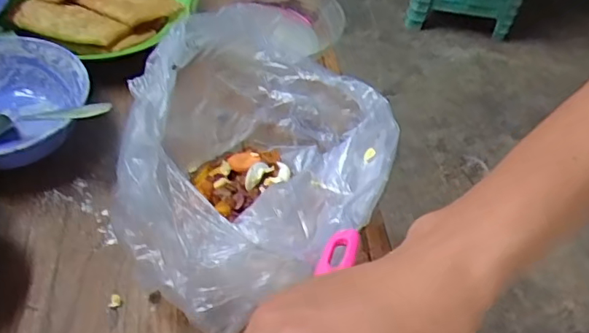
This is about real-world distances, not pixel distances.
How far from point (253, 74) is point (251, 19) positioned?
5.0cm

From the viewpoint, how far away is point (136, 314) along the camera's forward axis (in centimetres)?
38.9

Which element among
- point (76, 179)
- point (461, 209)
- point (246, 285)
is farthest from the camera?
point (76, 179)

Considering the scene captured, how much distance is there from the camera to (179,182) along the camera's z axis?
1.029 ft

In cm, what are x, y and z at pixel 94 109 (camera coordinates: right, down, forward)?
(-16.7, -4.8, 45.6)

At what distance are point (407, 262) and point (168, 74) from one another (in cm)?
21.9

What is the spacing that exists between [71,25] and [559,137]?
52.5cm

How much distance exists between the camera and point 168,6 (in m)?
0.637

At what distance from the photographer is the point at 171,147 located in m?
0.476

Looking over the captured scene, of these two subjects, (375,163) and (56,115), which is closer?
(375,163)

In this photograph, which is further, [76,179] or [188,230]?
[76,179]

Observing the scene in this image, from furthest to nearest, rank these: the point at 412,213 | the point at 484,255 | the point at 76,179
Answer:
the point at 412,213 → the point at 76,179 → the point at 484,255

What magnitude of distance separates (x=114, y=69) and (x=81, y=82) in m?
0.062

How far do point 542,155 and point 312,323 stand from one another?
0.476 feet

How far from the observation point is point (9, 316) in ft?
1.267

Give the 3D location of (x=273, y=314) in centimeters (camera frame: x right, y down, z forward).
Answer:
(-0.8, 5.8, 20.9)

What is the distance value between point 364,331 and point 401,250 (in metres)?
0.057

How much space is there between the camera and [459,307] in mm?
210

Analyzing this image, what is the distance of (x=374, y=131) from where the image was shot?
0.420 meters

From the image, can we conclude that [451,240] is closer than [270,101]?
Yes

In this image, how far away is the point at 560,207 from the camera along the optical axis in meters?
0.237

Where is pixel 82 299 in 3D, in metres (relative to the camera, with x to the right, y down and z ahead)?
(-0.156, 0.097, 0.397)

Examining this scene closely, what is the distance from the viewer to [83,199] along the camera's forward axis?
18.23 inches
